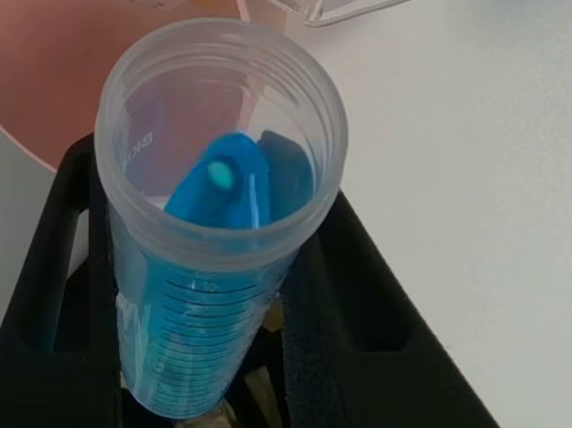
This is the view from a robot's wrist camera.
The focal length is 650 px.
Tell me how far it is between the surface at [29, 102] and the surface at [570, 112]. Straight line: 8.1 inches.
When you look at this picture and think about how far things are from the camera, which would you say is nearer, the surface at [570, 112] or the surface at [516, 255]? It's the surface at [570, 112].
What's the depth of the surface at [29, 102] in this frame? Maybe 10.4 inches.
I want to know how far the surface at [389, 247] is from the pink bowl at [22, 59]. It's about 7.5 inches.
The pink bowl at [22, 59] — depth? It's roughly 10.4 inches from the lens.
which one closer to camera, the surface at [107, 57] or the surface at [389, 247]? That would be the surface at [107, 57].
